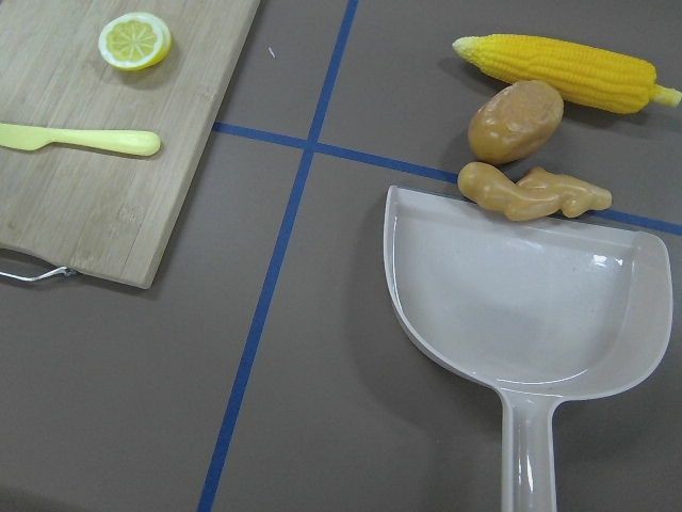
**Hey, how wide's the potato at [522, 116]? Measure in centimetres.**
6.0 centimetres

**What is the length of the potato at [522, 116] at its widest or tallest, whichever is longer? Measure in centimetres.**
8.7 centimetres

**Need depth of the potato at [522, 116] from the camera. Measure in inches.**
16.3 inches

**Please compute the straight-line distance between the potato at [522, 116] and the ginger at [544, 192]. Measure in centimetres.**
6.6 centimetres

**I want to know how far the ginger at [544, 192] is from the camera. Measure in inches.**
16.5 inches

